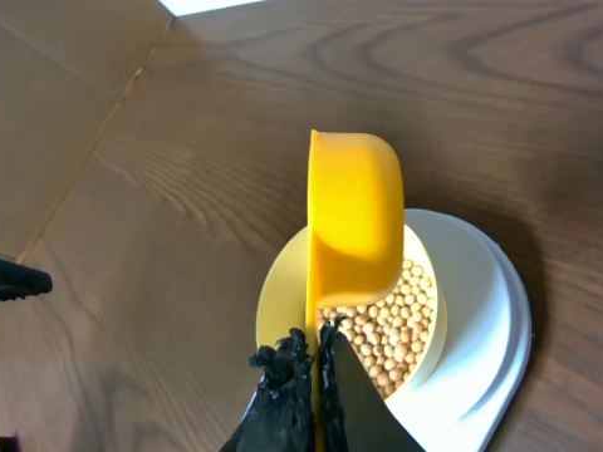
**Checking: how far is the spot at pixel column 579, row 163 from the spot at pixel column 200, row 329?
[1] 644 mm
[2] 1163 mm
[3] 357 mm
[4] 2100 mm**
[3]

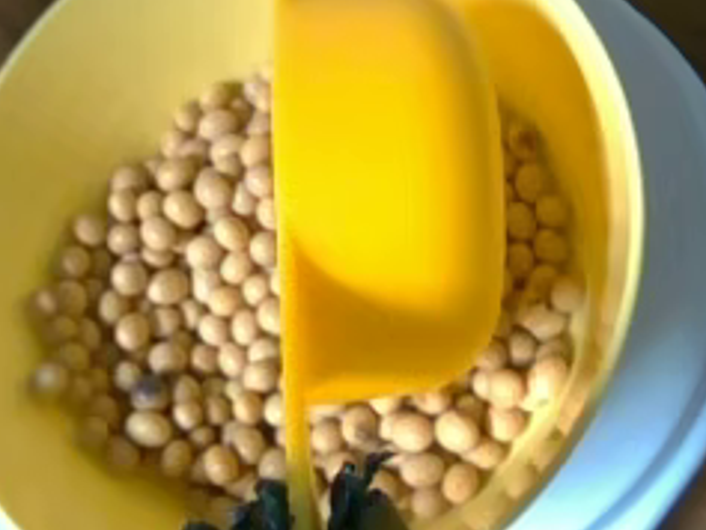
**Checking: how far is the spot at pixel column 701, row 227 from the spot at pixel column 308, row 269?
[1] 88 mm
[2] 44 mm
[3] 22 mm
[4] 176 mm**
[1]

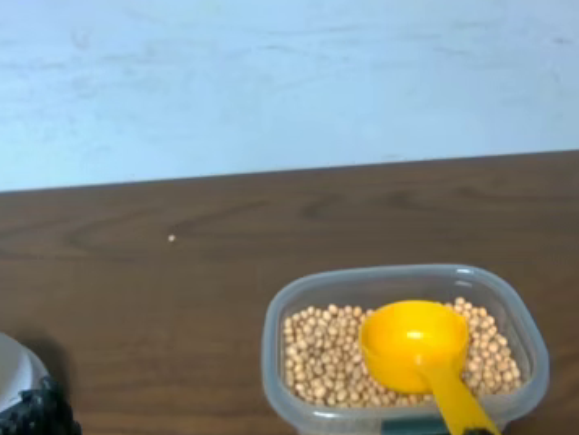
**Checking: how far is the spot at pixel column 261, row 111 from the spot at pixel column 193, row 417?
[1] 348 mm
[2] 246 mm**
[1]

